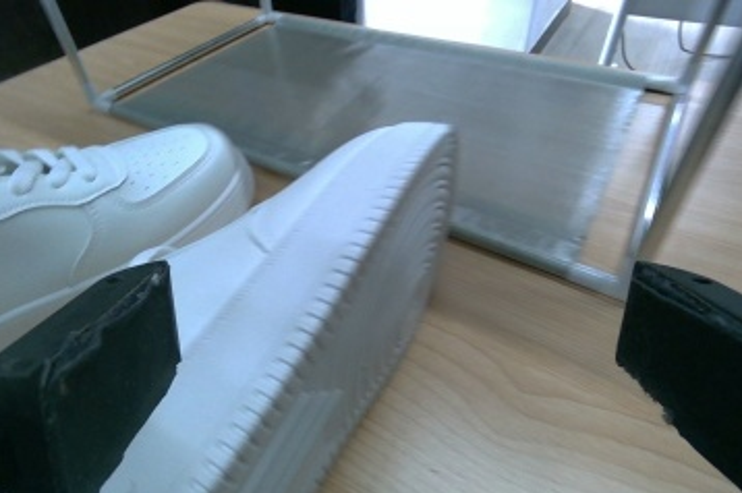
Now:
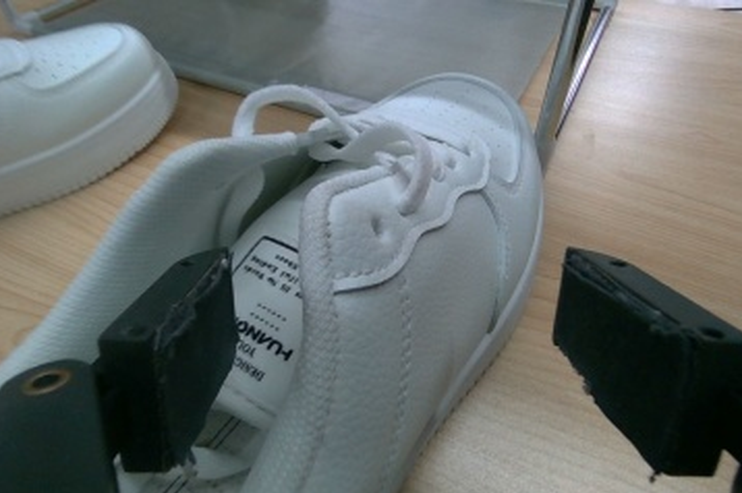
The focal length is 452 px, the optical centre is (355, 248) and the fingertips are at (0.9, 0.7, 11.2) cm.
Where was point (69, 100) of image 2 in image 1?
[159, 210]
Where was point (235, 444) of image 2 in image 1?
out of view
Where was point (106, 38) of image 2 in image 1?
[193, 142]
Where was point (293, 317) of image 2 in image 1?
out of view
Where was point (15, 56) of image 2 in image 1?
[114, 171]
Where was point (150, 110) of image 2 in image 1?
[230, 210]
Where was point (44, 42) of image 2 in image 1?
[135, 148]
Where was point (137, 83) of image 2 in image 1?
[220, 186]
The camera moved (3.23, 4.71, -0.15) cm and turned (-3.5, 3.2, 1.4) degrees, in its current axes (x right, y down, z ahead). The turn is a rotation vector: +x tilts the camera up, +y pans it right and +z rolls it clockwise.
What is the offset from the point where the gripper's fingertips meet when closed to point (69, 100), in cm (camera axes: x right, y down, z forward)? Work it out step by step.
Match in image 1: (159, 210)
Lens distortion: small
Without the rotation = (159, 210) rotated by (3.5, -3.2, -1.4) degrees = (125, 186)
Parallax in y = 186 − 100 = 86 px
Pixels from centre = 186 − 248 = -62 px
Depth = (focal length × move down − pixels from centre × move ahead) / parallax = (452 × 4.71 − (-62) × (-0.15)) / 86 = (2128.92 − 9.3) / 86 = 2119.62 / 86 = 24.6 cm
Right of the camera ≈ -15.7 cm
Down from the camera ≈ -8.2 cm
Offset = (right, down, depth) − fingertips = (-15.7, -8.2, 24.6) − (0.9, 0.7, 11.2) = (-16.6, -8.9, 13.4) cm
Would closing now pinch that exact spot? no
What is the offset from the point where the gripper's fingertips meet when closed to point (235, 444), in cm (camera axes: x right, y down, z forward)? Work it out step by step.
Match in image 1: out of view, so can't triangulate
Estimated depth ≈ 12.2 cm
Right of the camera = (x − centre x) × depth / focal length = (235 − 355) × 12.2 / 452 = -3.2 cm
Down from the camera = (y − centre y) × depth / focal length = (444 − 248) × 12.2 / 452 = 5.3 cm
Offset = (right, down, depth) − fingertips = (-3.2, 5.3, 12.2) − (0.9, 0.7, 11.2) = (-4.1, 4.6, 1.0) cm
Would closing now pinch that exact spot? no
